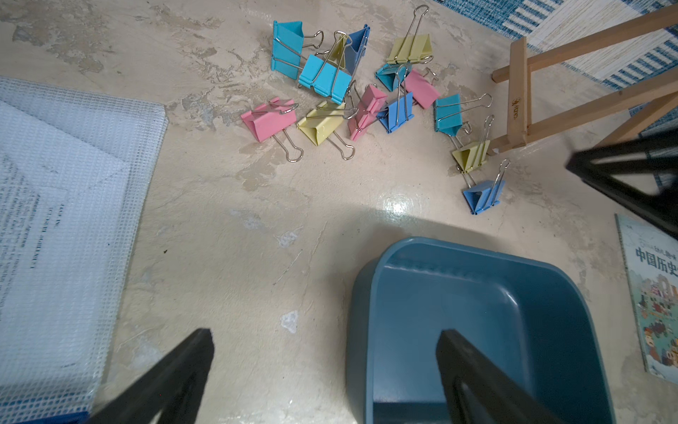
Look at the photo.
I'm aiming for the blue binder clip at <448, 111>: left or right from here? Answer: Right
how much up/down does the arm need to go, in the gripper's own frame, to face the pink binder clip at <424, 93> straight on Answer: Up by 70 millimetres
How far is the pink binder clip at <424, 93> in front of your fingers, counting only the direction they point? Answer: 288 millimetres
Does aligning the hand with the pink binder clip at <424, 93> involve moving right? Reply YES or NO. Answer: YES
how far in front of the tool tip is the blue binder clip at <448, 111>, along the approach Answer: 292 millimetres
